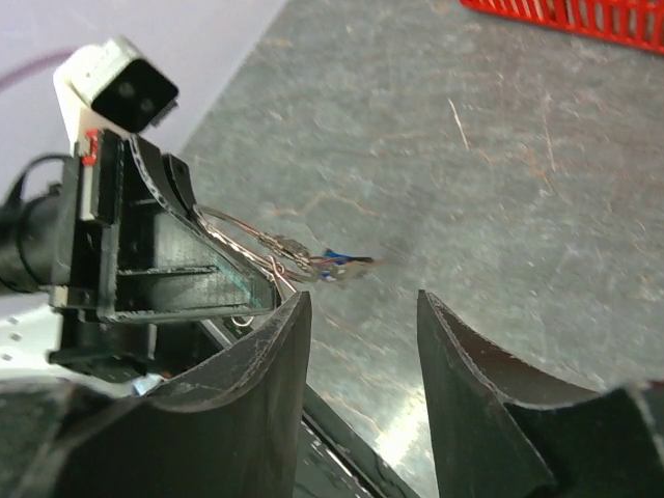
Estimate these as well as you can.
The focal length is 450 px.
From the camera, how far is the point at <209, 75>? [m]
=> 0.728
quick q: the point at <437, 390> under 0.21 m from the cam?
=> yep
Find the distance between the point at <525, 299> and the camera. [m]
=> 0.375
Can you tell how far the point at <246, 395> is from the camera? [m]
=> 0.072
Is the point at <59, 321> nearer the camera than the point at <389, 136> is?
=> yep
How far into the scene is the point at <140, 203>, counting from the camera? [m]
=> 0.251
